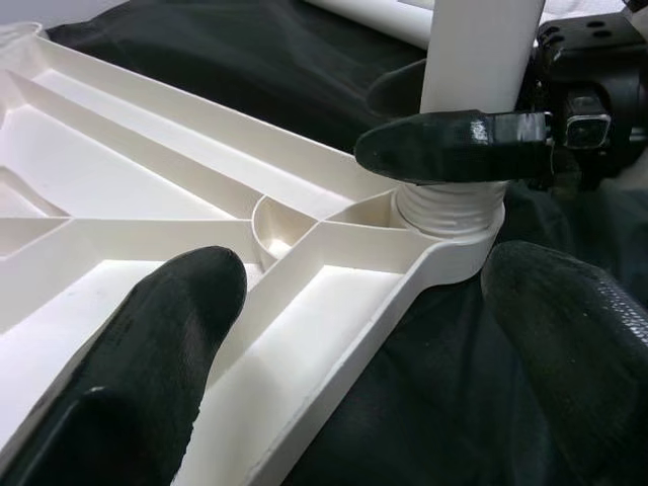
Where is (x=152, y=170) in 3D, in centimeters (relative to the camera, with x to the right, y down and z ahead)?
(-12.0, -5.0, 28.1)

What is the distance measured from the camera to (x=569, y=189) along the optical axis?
161mm

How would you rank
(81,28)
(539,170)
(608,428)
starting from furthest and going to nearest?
1. (81,28)
2. (539,170)
3. (608,428)

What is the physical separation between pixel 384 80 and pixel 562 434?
0.616ft

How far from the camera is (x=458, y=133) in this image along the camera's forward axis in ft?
0.492

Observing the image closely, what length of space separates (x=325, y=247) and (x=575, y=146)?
112 millimetres

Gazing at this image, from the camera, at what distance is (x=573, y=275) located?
0.246 feet

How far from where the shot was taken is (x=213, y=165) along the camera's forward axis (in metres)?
0.282

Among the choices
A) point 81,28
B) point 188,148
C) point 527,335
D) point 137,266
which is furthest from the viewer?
point 81,28

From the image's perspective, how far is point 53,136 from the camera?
0.325 m

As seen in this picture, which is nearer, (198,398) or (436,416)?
(198,398)

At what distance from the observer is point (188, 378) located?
71 millimetres

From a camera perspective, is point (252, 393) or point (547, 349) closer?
point (547, 349)

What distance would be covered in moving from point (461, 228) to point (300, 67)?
0.942 ft

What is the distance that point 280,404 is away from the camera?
158 mm

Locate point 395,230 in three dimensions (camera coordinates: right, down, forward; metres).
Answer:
(0.032, -0.006, 0.194)

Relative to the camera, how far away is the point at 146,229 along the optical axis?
0.689 feet

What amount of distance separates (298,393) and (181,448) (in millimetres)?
96

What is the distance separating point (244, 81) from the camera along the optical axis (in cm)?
39.4

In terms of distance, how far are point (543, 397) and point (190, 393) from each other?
0.065 metres

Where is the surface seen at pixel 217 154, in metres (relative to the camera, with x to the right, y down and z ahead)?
(-0.079, -0.063, 0.293)

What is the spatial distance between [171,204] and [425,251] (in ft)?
0.525
